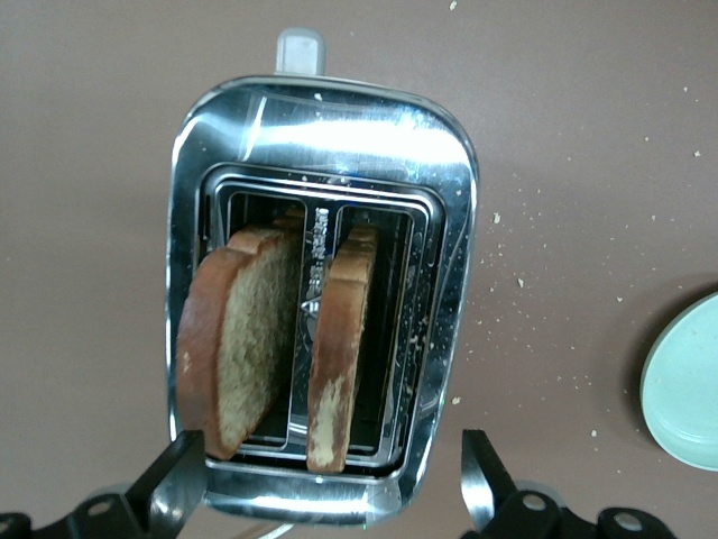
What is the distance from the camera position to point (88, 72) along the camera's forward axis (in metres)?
0.356

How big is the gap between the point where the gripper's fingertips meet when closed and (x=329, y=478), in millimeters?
97

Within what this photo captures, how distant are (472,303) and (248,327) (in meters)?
0.261

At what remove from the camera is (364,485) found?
247mm

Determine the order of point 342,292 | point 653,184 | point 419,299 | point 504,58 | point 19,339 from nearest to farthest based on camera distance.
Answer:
1. point 342,292
2. point 419,299
3. point 504,58
4. point 653,184
5. point 19,339

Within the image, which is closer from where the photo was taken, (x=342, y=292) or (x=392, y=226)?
(x=342, y=292)

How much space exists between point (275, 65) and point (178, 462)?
0.323m

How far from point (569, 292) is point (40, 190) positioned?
1.603ft

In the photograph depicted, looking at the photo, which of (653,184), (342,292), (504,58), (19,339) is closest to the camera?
(342,292)

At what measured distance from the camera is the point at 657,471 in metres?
0.460

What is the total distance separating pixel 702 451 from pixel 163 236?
57.1cm

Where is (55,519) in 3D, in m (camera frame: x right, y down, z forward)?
(-0.334, 0.266, 0.469)

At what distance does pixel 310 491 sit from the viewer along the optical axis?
0.247m

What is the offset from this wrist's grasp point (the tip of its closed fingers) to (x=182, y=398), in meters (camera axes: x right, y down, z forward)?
(-0.065, -0.011, 0.016)

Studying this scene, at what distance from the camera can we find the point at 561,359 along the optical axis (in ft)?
1.399

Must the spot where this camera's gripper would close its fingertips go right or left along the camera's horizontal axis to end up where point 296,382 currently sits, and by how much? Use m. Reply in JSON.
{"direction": "left", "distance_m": 0.024}

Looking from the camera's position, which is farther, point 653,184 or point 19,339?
point 19,339

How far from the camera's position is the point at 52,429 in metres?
0.441

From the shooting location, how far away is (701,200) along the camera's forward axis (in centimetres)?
38.7

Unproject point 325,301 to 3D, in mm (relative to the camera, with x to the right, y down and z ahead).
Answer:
(-16, 11, 183)

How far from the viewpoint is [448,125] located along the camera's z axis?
0.649 ft

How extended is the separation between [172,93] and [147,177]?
0.075m

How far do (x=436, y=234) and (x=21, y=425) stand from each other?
0.479 meters

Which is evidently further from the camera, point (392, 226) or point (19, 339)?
point (19, 339)

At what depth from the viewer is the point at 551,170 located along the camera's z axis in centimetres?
38.0

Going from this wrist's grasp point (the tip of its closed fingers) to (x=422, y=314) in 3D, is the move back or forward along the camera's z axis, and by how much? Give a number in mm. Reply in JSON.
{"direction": "forward", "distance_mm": 56}

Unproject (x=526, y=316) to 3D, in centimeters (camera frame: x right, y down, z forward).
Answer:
(15.7, 4.0, 41.5)
